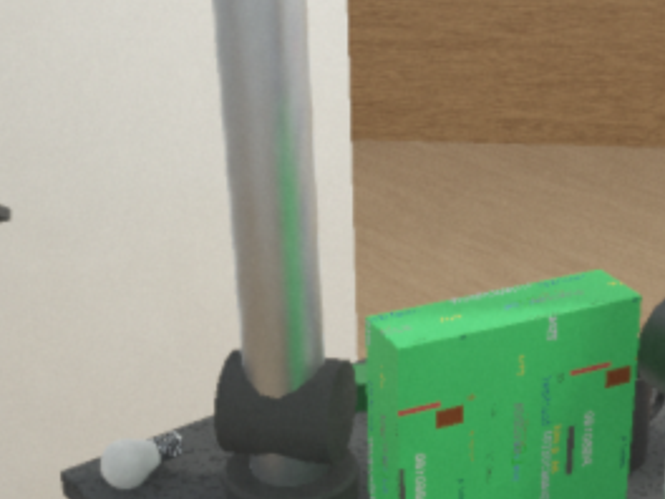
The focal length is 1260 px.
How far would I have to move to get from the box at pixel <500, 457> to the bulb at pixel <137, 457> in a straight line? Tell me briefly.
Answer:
Somewhere around 38.6 centimeters.
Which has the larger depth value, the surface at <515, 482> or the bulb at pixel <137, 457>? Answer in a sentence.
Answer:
That would be the bulb at pixel <137, 457>.
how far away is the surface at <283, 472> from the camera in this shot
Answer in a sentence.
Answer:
It's about 107.3 centimeters away.
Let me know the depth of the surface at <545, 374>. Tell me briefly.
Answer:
87.2 centimeters from the camera.
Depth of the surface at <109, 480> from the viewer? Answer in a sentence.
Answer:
That's 113.0 centimeters.
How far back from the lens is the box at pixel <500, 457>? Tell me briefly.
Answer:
About 88.2 centimeters.
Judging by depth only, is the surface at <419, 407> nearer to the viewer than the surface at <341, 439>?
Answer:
Yep.
